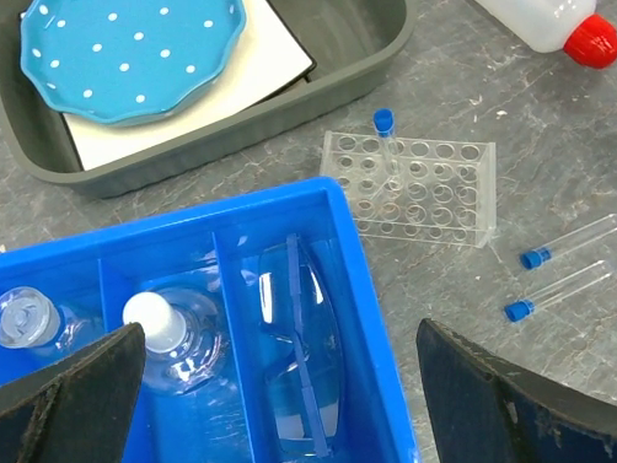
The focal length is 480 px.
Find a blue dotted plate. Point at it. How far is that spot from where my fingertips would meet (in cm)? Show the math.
Where the fingertips would meet: at (280, 335), depth ≈ 14.9 cm
Blue dotted plate: at (122, 50), depth ≈ 41.4 cm
Forward = object depth - fingertip depth = 41.4 - 14.9 = 26.5 cm
Right of the fingertips ≈ -14.0 cm
Down from the fingertips ≈ -21.2 cm
Straight-line distance = sqrt(forward^2 + right^2 + down^2) = sqrt(26.5^2 + (-14.0)^2 + (-21.2)^2) = 36.7 cm
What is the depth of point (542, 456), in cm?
7.7
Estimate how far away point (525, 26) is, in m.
0.414
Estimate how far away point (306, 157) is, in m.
0.420
